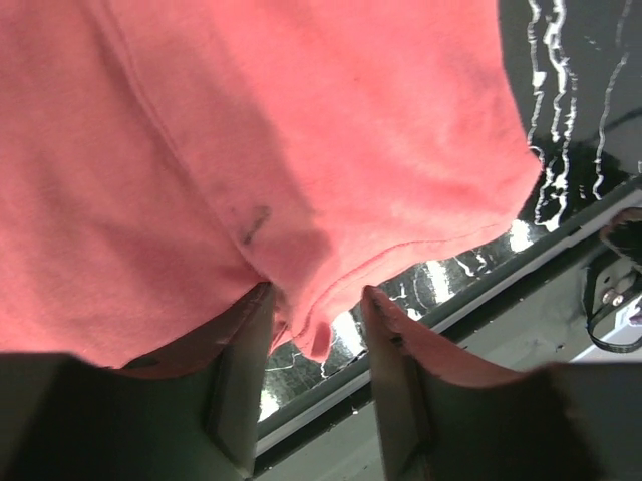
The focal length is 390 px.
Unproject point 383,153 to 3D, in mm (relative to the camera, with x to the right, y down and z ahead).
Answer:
(22, -33, 142)

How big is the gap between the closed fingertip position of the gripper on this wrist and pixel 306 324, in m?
0.019

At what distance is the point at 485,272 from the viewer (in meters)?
0.236

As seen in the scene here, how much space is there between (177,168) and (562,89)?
0.186 metres

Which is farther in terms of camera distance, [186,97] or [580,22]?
[580,22]

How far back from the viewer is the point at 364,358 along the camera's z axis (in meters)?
0.228

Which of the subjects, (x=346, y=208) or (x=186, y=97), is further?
(x=346, y=208)

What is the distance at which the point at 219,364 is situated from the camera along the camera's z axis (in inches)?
2.91

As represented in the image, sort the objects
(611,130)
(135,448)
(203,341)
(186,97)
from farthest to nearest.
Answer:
(611,130) > (186,97) > (203,341) > (135,448)

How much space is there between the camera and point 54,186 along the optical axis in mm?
118

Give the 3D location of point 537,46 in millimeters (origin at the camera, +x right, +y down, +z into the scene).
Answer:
(96, -89, 173)

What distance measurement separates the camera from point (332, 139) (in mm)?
133

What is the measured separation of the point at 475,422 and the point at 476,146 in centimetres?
12.8

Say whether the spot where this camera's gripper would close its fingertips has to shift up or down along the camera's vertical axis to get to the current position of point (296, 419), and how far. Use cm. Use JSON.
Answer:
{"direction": "down", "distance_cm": 8.5}

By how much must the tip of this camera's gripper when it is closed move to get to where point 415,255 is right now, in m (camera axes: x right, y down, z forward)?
(0.045, -0.014, 0.032)

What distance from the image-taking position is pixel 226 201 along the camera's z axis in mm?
131

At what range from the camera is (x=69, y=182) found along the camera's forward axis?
11.9 centimetres

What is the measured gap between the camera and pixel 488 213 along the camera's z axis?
174 millimetres

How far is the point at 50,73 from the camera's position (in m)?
0.107

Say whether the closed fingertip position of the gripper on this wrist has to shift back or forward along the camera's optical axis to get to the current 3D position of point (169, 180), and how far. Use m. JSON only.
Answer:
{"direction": "back", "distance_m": 0.021}

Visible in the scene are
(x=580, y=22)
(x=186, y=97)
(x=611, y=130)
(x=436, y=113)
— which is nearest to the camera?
(x=186, y=97)

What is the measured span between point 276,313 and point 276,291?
1.4 cm

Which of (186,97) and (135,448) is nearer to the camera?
(135,448)

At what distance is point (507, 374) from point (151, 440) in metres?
0.057

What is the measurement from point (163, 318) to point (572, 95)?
0.718ft

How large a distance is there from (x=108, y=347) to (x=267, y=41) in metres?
0.117

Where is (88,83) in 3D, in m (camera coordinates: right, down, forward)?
(-0.067, -0.046, 0.111)
